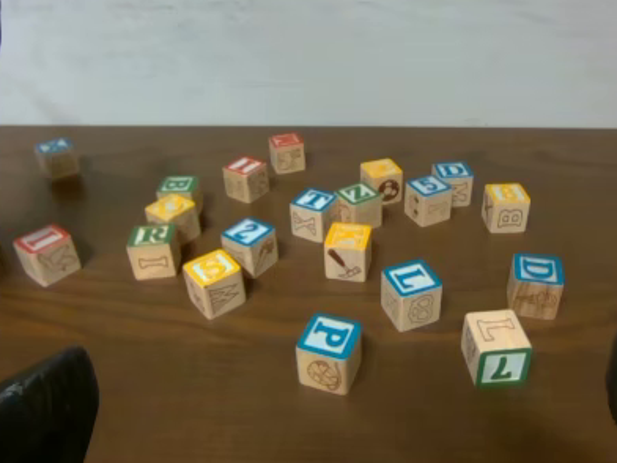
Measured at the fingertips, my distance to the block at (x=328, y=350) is 0.192 m.
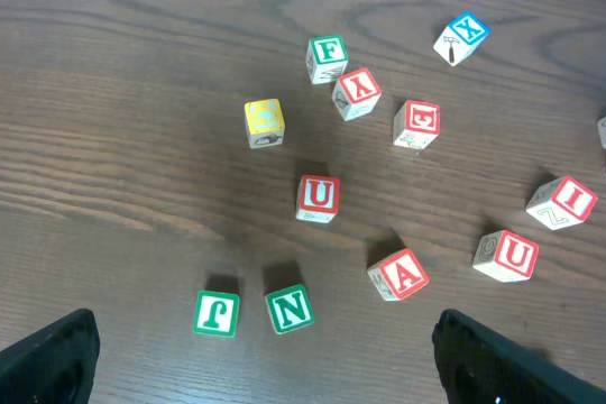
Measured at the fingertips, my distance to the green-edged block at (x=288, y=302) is 0.176 m.
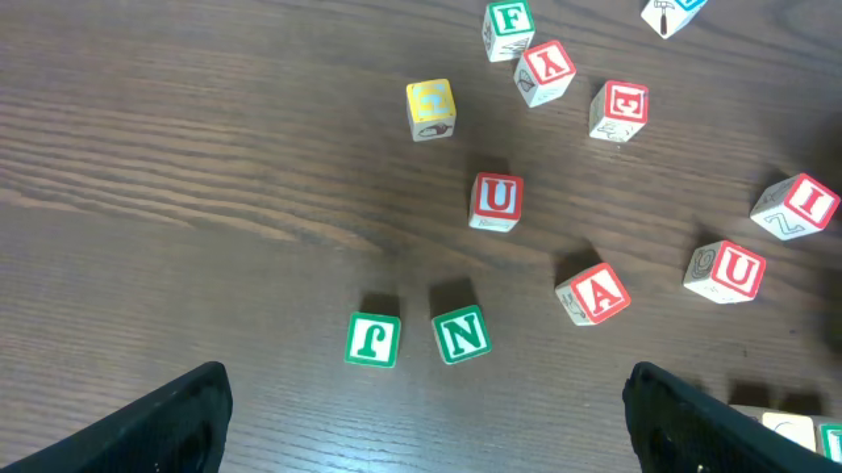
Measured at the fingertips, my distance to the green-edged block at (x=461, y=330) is 0.166 m.
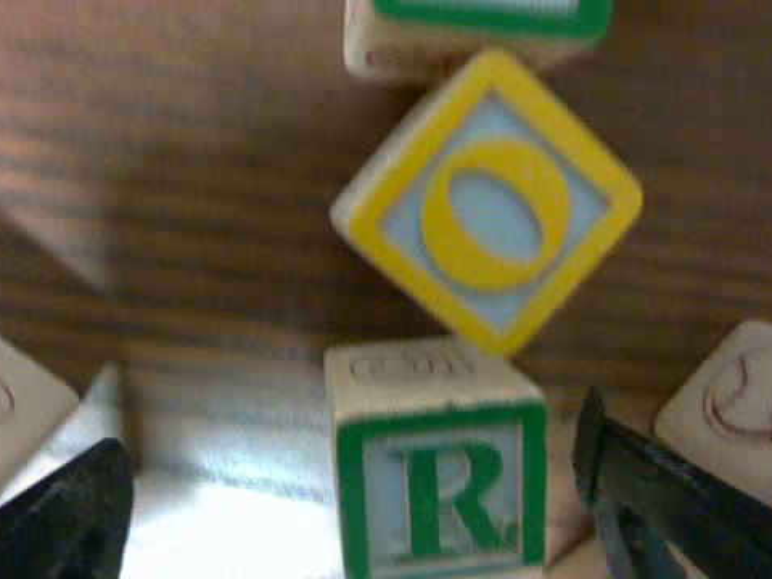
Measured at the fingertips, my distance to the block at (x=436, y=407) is 0.033 m.
